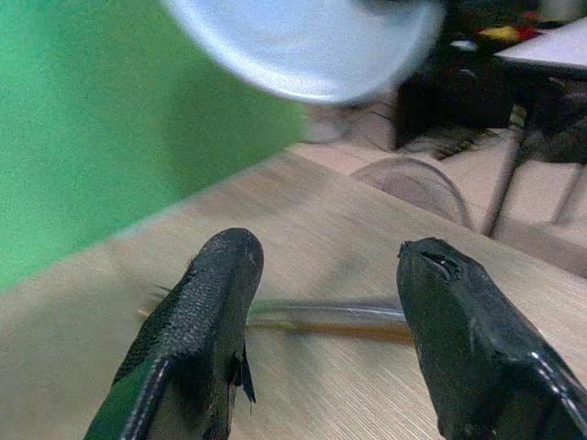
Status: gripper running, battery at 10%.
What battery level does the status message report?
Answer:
The battery is at 10%.
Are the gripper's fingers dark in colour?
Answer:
Yes, both fingers look black.
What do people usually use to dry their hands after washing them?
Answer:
A towel
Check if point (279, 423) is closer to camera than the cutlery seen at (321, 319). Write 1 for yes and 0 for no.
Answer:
1
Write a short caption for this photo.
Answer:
Gripper fingers above a wooden tabletop
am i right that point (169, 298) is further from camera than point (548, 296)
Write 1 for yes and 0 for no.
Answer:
0
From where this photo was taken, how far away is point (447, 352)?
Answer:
7.3 cm
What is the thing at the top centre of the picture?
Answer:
It is a smooth, round white object that looks like a plate.
